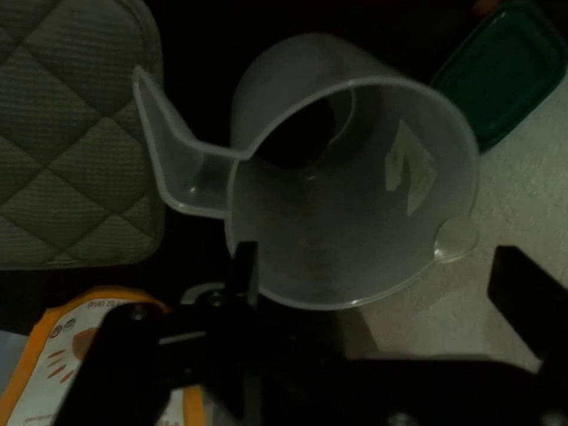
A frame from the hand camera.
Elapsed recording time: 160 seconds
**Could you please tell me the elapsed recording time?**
The elapsed recording time is 160 seconds.

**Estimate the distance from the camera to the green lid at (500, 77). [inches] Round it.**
12

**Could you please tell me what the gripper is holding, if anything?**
Nothing that can be clearly seen

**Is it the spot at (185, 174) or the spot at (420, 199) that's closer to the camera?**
spot at (185, 174)

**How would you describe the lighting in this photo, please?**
Dim and dark overall

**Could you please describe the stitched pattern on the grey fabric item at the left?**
It has a quilted pattern of diagonal lines forming diamond shapes.

